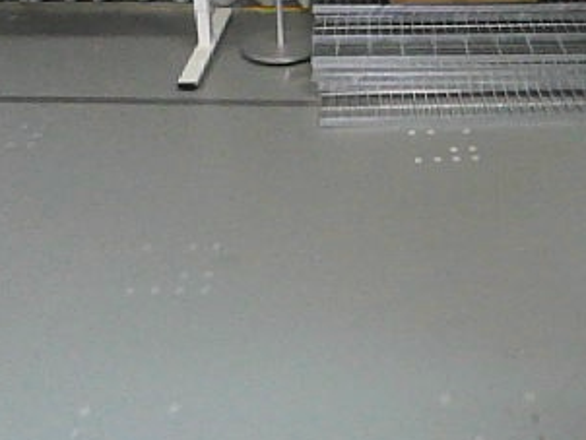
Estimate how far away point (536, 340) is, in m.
1.980
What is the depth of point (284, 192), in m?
2.506
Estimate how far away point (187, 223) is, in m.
2.360
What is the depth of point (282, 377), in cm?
186.7
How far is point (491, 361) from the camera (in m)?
1.945
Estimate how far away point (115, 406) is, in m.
1.832
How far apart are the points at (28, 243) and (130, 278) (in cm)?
31.2
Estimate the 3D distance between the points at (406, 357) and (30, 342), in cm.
78.1
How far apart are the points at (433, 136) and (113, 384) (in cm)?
124.8
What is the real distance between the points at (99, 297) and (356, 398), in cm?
68.9
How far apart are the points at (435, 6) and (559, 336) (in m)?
1.467
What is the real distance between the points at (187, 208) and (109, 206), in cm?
22.8
